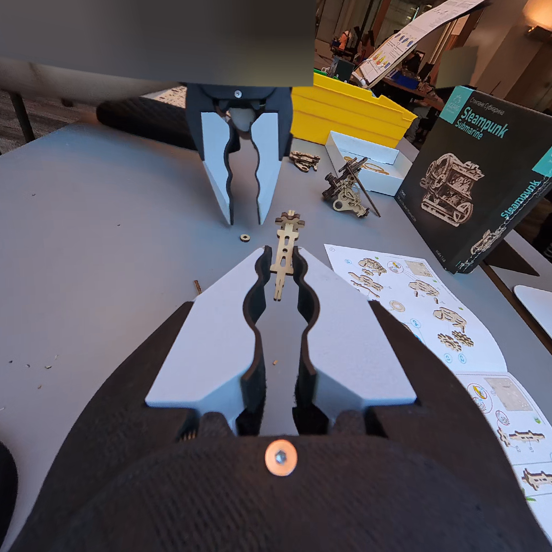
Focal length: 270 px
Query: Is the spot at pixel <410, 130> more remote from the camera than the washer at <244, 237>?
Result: Yes.
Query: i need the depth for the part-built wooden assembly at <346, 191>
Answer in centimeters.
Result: 35.9 cm, roughly.
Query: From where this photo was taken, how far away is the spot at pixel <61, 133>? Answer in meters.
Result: Around 0.344 m.
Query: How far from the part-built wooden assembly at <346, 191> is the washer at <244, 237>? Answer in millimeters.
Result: About 169 mm apart.
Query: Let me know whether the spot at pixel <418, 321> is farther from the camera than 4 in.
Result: Yes.
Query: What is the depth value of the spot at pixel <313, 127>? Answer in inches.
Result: It's 21.6 in away.
